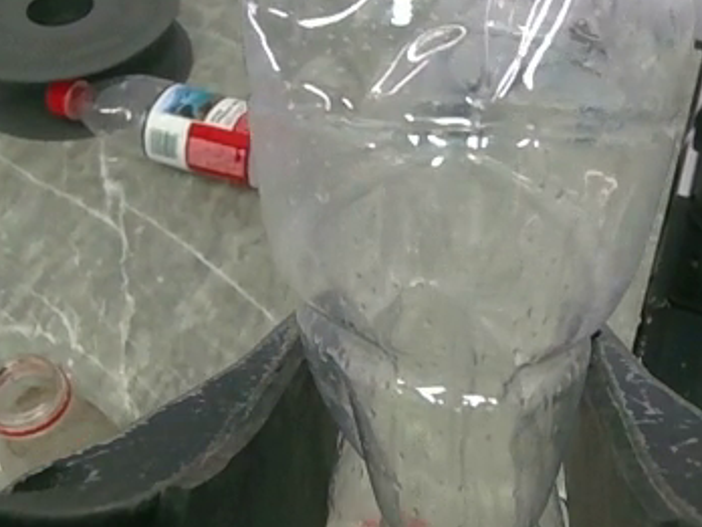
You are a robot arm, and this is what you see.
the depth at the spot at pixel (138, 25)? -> 773 millimeters.
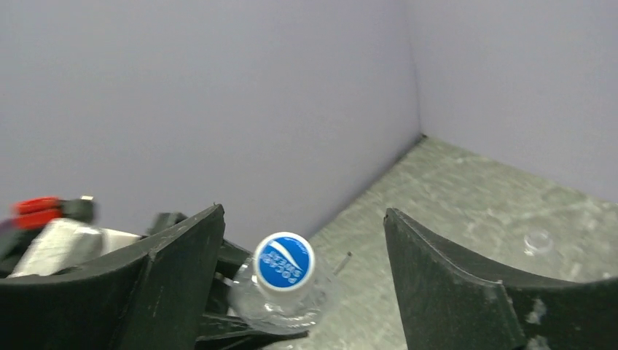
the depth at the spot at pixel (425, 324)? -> 91 millimeters.
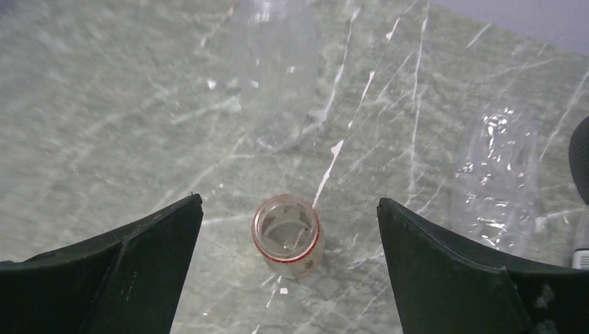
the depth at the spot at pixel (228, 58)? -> 398 millimeters.
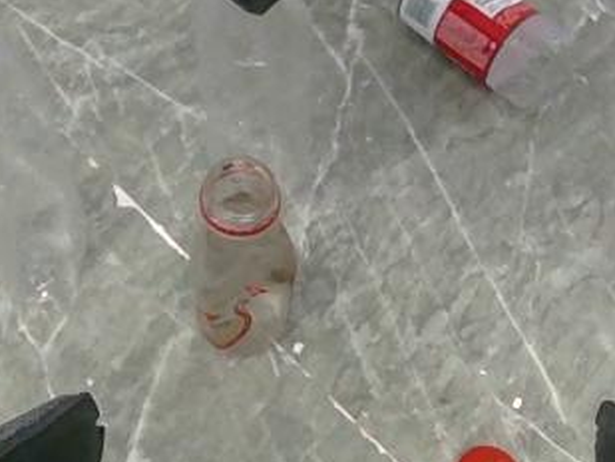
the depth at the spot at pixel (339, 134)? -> 643 millimeters.
